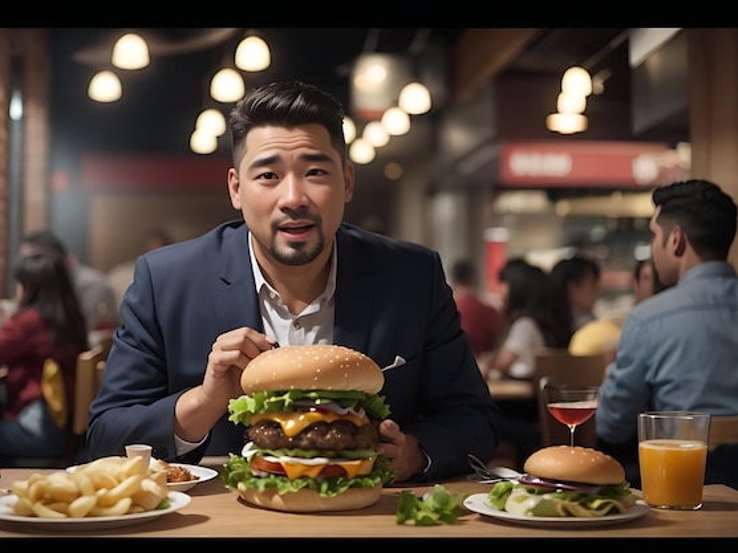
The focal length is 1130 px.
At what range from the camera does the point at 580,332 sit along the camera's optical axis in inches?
241

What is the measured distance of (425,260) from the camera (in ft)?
9.16

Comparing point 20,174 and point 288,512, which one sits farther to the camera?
point 20,174

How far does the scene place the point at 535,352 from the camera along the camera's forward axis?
620 cm

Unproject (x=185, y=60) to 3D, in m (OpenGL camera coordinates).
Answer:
(-2.21, 2.60, -13.52)

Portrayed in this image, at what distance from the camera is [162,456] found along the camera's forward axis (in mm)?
2461

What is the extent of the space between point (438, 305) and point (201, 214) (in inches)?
530

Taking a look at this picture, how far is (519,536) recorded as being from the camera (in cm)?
179

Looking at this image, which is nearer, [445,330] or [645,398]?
[445,330]

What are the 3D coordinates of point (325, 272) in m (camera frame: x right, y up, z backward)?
(-0.10, 0.01, -2.71)

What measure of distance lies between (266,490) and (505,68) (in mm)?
8168

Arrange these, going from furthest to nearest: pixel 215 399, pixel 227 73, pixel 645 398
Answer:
pixel 227 73 > pixel 645 398 > pixel 215 399

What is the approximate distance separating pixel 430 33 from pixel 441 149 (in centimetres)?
314

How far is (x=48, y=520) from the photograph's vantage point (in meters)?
1.79

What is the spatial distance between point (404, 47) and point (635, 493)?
379 inches

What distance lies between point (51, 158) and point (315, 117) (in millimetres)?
11073

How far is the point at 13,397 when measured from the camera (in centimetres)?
572

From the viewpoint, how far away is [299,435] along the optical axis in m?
1.98

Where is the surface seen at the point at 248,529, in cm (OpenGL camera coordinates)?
(-19, -41, -182)

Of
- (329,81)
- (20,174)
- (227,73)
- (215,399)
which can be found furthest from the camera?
(329,81)

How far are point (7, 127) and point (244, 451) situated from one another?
7.94 m

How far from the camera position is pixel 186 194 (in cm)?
1576

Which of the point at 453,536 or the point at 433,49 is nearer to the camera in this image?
the point at 453,536
